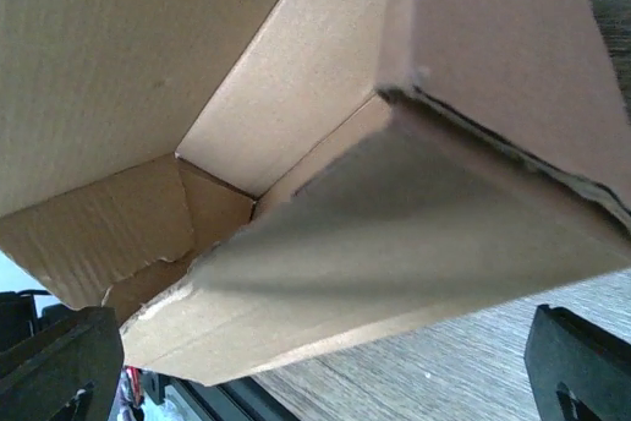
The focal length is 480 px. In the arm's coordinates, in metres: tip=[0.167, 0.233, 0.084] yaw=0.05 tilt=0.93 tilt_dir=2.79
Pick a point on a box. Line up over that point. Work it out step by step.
Box: pixel (274, 76)
Going straight down, the gripper lands at: (519, 261)
Gap right in the picture ≈ -0.078 m
Gap up in the picture ≈ 0.056 m
Picture right, in the arm's axes = (cos(yaw), sin(yaw)) = (cos(0.05), sin(0.05)) = (0.999, 0.050)
Picture up, in the arm's axes = (-sin(yaw), cos(yaw)) = (-0.050, 0.999)
Move = gap right · picture right + gap up · picture up = -0.078 · (0.999, 0.050) + 0.056 · (-0.050, 0.999) = (-0.081, 0.052) m
New position = tip + move = (0.167, 0.233) + (-0.081, 0.052) = (0.086, 0.285) m
Distance to move = √((-0.081)² + 0.052²) = 0.096 m
Lined up already (within 0.02 m)? 0.096 ≥ 0.02, so no
